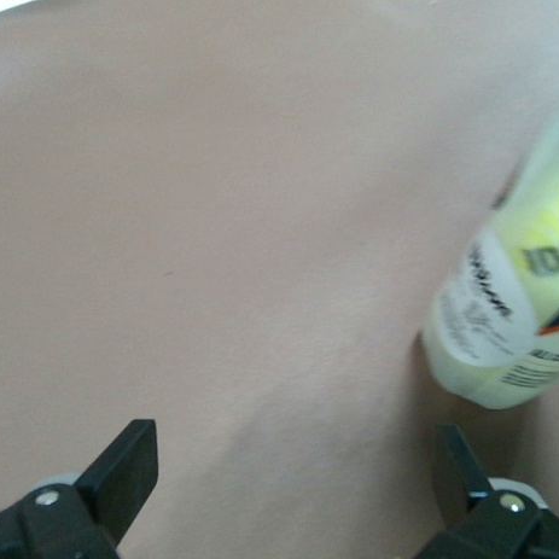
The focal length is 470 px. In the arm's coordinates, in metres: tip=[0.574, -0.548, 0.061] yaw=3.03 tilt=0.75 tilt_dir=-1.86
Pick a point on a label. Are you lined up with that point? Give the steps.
Label: pixel (488, 322)
Spot straight below the gripper: (282, 493)
Error right in the image ≈ 0.083 m
Error up in the image ≈ 0.056 m
Image right, in the arm's axes = (cos(yaw), sin(yaw)) = (cos(3.03), sin(3.03)) = (-0.994, 0.111)
Image up, in the arm's axes = (-sin(yaw), cos(yaw)) = (-0.111, -0.994)
Move = error right × image right + error up × image up = 0.083 × (-0.994, 0.111) + 0.056 × (-0.111, -0.994) = (-0.089, -0.046) m
Target = tip + move = (0.574, -0.548) + (-0.089, -0.046) = (0.485, -0.594) m
Distance to move = √((-0.089)² + (-0.046)²) = 0.100 m
Lined up (within 0.02 m)? 0.100 ≥ 0.02, so no
